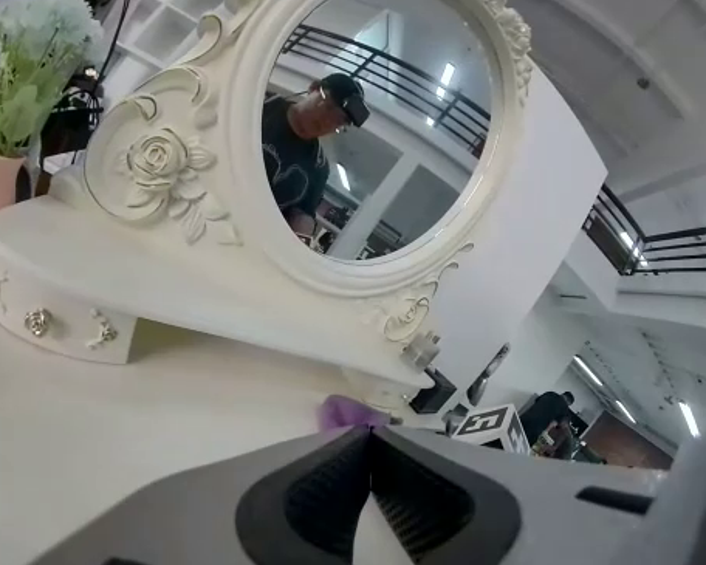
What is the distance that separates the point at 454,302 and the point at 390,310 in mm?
201

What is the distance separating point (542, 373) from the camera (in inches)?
116.51

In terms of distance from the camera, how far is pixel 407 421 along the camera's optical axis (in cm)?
45.4

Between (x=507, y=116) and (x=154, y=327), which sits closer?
(x=154, y=327)

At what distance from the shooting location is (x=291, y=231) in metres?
0.321

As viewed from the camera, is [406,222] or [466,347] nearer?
[466,347]

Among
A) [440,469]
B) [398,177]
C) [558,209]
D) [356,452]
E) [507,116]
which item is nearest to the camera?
[440,469]

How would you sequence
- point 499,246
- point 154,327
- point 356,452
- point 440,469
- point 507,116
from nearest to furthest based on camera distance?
point 440,469, point 356,452, point 154,327, point 507,116, point 499,246

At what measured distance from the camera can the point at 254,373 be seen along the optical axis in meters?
0.310

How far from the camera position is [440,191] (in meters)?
2.869

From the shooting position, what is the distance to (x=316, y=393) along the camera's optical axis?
361 mm

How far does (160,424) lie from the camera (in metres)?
0.156

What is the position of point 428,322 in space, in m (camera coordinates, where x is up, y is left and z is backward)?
(-0.100, -0.190, -0.564)

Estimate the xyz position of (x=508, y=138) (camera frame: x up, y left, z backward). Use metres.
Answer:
(0.348, -0.354, -0.447)

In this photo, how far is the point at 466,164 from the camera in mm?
2724

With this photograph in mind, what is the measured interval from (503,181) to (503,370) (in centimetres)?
354.0

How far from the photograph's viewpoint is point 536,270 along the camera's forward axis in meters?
0.690

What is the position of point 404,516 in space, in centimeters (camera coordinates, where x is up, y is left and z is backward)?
(-9.2, -2.0, -6.4)

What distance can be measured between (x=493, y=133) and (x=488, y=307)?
0.478m

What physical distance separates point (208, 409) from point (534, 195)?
2.816 feet

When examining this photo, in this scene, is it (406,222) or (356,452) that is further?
(406,222)

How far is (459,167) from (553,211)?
2.565 meters

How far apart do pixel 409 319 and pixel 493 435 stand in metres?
0.353
